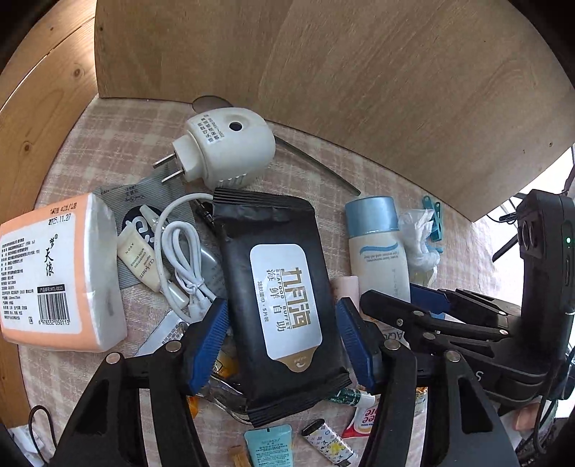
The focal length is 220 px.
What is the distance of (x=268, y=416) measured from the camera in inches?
3.48

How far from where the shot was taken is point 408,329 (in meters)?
0.112

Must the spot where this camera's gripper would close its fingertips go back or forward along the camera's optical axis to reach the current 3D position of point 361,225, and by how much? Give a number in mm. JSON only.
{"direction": "forward", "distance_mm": 34}

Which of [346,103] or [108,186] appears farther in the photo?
[346,103]

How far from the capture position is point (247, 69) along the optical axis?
0.132m

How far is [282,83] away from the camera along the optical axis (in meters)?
0.144

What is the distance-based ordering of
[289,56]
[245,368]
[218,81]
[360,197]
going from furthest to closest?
1. [360,197]
2. [218,81]
3. [289,56]
4. [245,368]

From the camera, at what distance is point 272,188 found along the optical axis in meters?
0.158

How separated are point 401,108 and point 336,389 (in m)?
0.219

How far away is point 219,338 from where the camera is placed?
0.095m

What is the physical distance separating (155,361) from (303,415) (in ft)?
0.409

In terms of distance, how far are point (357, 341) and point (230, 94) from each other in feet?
0.656

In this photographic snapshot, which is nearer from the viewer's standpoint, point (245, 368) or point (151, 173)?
point (245, 368)

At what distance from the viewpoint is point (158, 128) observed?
0.454ft

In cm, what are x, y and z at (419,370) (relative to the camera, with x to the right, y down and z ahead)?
(5.0, 4.6, 5.9)

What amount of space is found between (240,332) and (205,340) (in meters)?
0.026

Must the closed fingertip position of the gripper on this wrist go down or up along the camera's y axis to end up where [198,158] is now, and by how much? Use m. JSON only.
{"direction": "up", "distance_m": 0.086}

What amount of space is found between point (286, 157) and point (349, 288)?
0.115 m

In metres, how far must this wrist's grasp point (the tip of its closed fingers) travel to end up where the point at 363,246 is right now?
0.077

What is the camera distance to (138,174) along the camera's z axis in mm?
127

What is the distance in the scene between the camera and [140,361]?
0.064 metres

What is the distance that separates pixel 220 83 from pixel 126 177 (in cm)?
10.7

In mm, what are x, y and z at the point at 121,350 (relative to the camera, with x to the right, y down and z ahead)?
(-105, 69, 102)

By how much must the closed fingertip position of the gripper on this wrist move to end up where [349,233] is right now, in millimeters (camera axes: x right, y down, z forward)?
(53, -43, 40)

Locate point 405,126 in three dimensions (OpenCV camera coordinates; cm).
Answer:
(11.3, -10.9, 16.1)

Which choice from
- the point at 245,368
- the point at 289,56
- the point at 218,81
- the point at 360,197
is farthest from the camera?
the point at 360,197

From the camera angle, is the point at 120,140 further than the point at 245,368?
Yes
